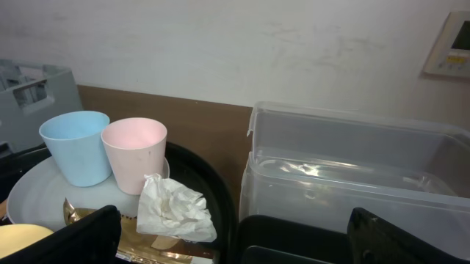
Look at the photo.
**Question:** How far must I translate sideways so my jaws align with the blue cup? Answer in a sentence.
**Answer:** Laterally, the blue cup lies away from the gripper tips by 21.9 centimeters to the left.

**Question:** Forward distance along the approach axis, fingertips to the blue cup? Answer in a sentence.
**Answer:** Only counting the approach direction, the blue cup is forward of the fingertip plane by 21.5 centimeters.

